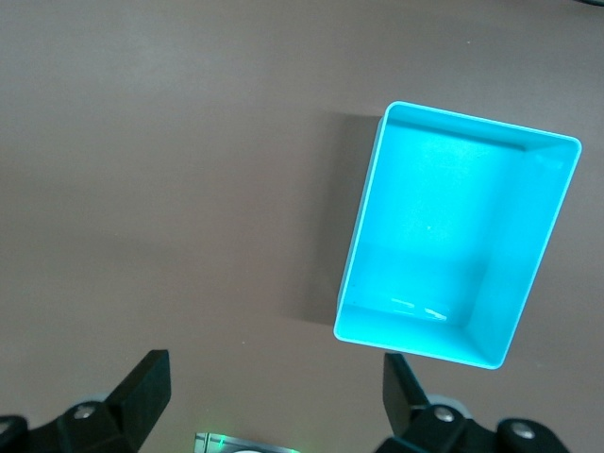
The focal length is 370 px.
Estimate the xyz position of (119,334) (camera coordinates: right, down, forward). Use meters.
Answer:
(-0.322, 0.186, 0.632)

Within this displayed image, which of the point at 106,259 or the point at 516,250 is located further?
the point at 106,259

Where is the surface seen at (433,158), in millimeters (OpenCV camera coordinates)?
(192, -104, 541)

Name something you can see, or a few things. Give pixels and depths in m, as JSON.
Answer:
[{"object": "bin", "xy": [444, 236], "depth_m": 0.566}]

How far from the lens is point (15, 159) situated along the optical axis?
0.568 m

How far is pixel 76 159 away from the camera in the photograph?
0.564 m

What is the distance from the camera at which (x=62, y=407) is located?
2.207ft

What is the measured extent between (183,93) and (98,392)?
55.1cm

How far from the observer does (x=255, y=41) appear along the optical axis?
0.515m

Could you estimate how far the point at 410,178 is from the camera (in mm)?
549

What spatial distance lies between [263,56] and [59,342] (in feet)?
1.957

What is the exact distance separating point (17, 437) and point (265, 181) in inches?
18.93

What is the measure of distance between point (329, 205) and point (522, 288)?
287 mm

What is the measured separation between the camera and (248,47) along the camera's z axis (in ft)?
1.697

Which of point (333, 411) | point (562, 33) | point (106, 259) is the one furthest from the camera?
point (333, 411)

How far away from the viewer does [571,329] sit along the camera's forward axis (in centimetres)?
59.6

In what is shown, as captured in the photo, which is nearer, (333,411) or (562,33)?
(562,33)

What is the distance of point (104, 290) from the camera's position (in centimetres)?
61.4
